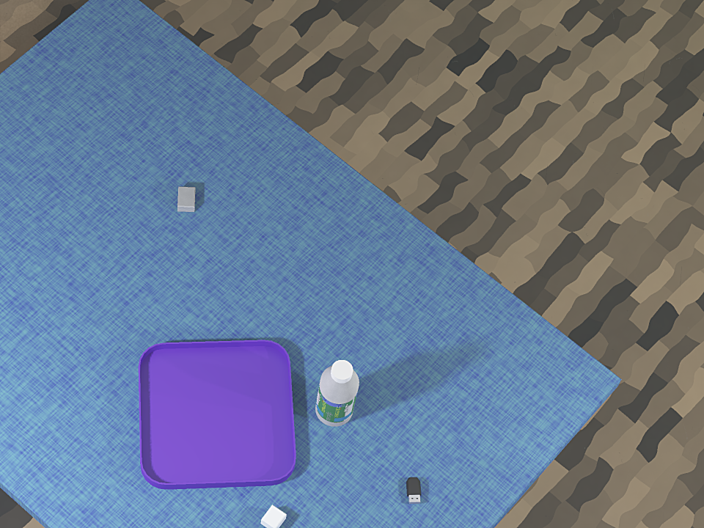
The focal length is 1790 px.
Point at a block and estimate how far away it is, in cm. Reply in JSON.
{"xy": [273, 518], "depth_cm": 250.9}
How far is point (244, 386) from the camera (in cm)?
261.6
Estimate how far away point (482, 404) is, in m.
2.641
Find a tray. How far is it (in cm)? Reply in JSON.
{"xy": [215, 414], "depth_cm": 259.2}
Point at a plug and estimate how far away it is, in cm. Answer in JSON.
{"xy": [413, 490], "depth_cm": 255.6}
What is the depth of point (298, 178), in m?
2.791
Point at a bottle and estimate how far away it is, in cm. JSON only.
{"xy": [336, 394], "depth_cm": 251.1}
